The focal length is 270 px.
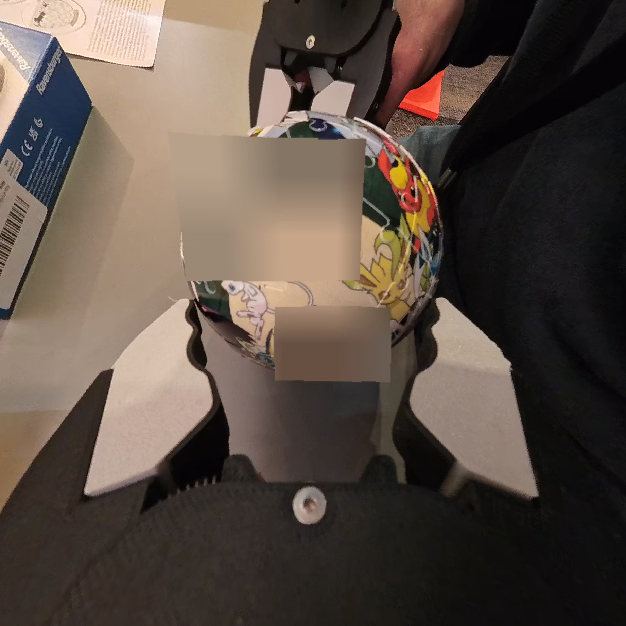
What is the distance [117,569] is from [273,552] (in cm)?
2.4

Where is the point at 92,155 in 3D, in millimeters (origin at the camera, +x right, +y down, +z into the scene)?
(-177, -126, 220)

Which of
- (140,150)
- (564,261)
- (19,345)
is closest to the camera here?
(564,261)

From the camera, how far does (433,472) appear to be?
0.064m

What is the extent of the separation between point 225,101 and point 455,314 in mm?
288

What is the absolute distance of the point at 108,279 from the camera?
0.196m

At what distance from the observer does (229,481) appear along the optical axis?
0.055m

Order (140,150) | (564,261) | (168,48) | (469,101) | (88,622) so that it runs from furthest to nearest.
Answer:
(469,101) → (168,48) → (140,150) → (564,261) → (88,622)

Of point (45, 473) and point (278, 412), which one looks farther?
point (278, 412)

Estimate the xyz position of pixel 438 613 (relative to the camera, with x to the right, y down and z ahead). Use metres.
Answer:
(0.017, 0.042, 0.038)

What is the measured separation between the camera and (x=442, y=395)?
7.4 centimetres

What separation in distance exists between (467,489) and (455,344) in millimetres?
46

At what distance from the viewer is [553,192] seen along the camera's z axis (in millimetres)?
152

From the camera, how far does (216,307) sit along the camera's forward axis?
0.334ft

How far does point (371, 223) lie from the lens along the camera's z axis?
0.090m

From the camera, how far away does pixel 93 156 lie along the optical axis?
8.67 inches

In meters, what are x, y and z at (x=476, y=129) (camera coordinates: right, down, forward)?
(0.112, -0.125, 0.189)

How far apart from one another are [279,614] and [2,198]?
247 mm

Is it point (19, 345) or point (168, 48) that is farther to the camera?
point (168, 48)

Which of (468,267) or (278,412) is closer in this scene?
(278,412)

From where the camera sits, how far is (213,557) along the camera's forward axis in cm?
4.3

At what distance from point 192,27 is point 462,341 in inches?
15.42

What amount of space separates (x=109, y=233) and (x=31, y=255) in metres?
0.051
